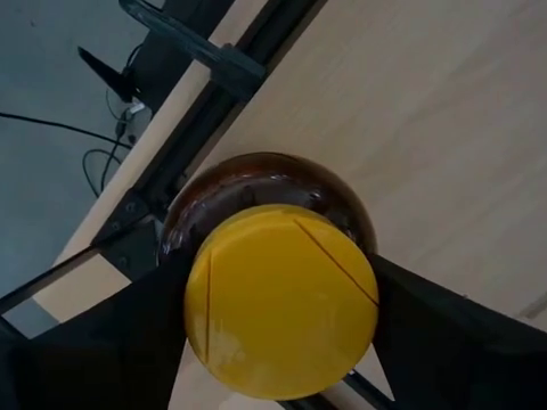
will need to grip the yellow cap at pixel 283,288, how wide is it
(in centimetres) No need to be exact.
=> 4 centimetres
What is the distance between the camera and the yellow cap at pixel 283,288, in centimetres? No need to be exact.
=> 8 centimetres
